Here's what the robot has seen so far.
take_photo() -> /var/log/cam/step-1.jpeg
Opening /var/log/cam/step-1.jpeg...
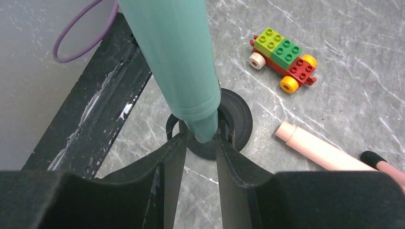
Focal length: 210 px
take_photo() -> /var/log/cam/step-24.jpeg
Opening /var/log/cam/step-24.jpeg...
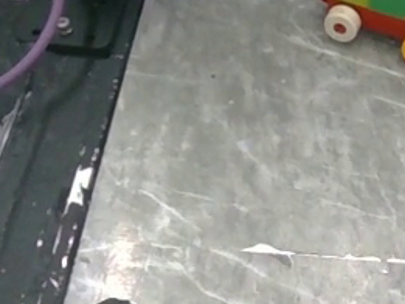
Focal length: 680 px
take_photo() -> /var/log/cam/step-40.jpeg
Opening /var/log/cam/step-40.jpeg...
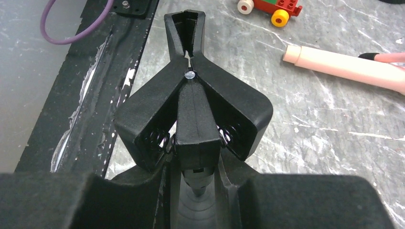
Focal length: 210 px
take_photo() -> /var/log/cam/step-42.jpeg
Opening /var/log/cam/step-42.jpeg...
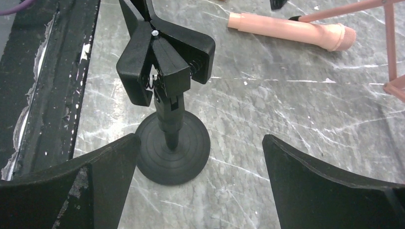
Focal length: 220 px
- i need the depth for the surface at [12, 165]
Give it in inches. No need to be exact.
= 11
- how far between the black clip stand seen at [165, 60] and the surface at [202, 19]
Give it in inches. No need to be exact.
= 13
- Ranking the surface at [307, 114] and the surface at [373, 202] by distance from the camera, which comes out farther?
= surface at [307, 114]
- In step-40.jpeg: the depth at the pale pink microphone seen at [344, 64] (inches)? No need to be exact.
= 12
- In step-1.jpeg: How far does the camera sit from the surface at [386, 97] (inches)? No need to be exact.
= 13
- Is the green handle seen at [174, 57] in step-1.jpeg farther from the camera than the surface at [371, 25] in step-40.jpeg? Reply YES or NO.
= NO
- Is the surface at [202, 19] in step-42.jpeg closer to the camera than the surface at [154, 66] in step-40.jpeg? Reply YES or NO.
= NO
